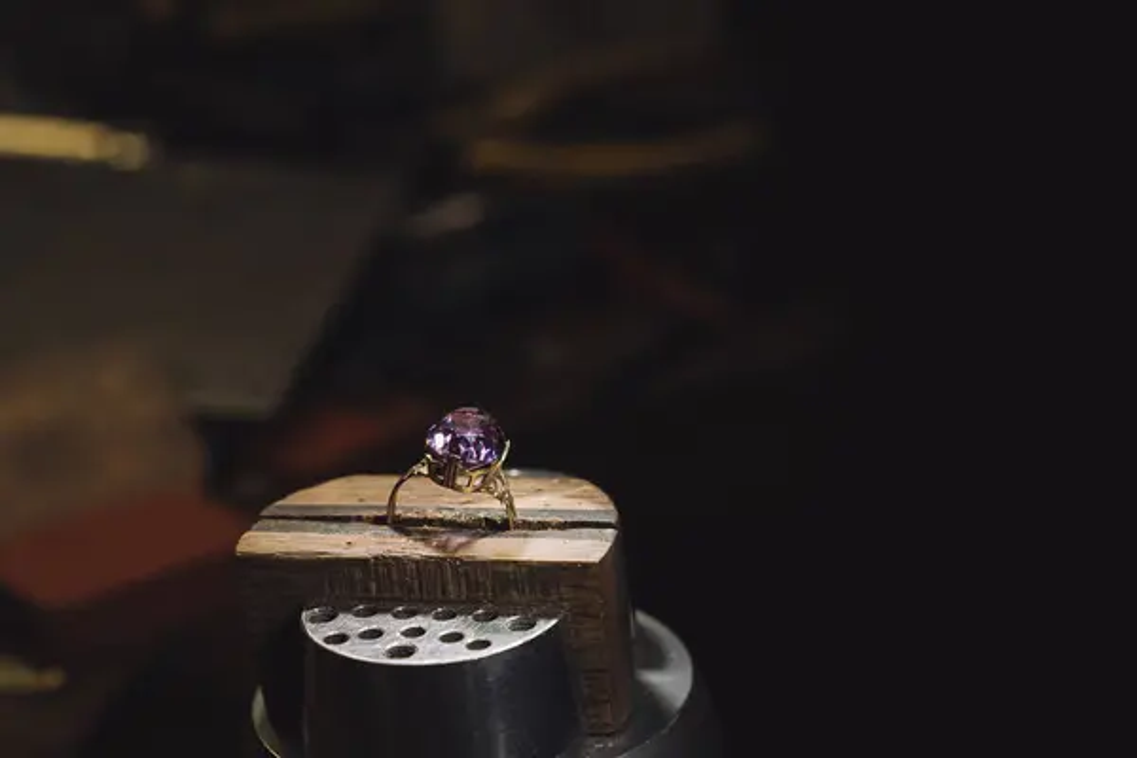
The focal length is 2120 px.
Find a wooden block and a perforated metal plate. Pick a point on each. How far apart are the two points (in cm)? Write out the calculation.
Wooden block: pixel (453, 563), depth: about 32.2 cm
Perforated metal plate: pixel (419, 631), depth: about 31.6 cm
Offset across the image: about 1.1 cm
Depth offset = 32.2 - 31.6 = 0.6 cm
Total distance = sqrt(offset across the image^2 + depth offset^2) = sqrt(1.1^2 + 0.6^2) = 1.3 cm
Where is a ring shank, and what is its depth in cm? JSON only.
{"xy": [484, 486], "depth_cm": 33.7}
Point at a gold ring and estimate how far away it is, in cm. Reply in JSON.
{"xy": [463, 459], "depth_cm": 33.2}
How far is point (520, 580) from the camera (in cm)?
32.0
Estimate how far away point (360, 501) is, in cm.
34.2
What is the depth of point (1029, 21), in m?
0.434
